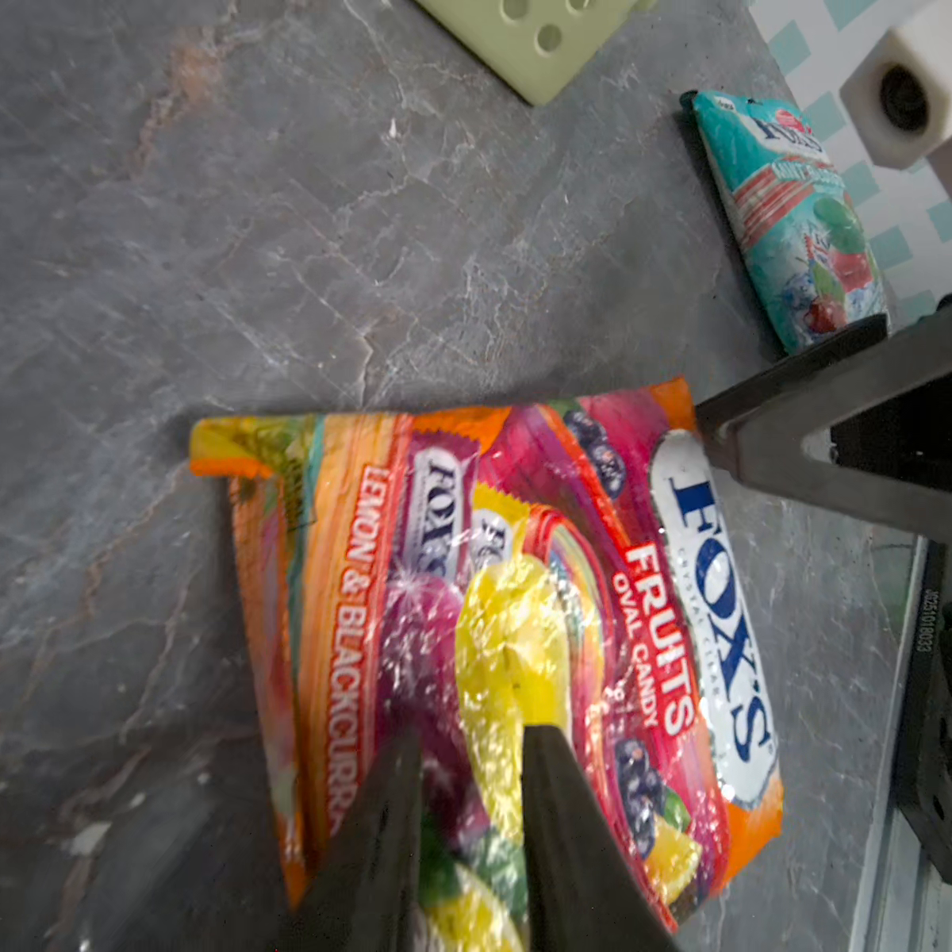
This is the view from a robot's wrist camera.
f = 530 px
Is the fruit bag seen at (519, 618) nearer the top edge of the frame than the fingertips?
Yes.
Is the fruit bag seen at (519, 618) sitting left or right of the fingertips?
The answer is right.
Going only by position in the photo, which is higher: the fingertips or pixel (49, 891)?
In the photo, the fingertips appear higher than pixel (49, 891).
